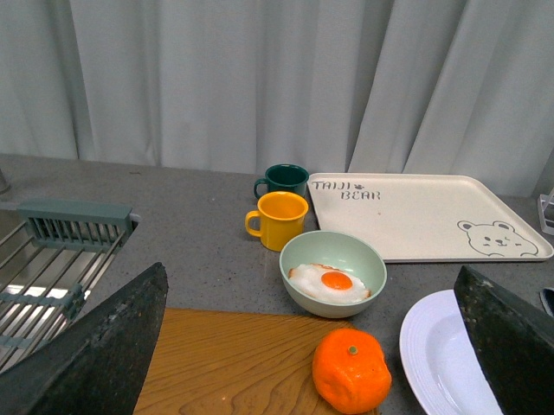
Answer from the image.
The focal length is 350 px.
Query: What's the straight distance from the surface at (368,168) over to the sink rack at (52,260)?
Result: 61.7cm
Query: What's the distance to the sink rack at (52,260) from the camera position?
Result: 57.5cm
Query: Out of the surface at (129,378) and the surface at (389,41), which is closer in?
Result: the surface at (129,378)
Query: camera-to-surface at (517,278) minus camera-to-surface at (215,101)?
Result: -14.8cm
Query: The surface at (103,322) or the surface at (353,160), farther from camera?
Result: the surface at (353,160)
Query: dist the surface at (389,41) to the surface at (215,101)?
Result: 32.8cm
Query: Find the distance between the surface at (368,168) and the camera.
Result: 73.0cm
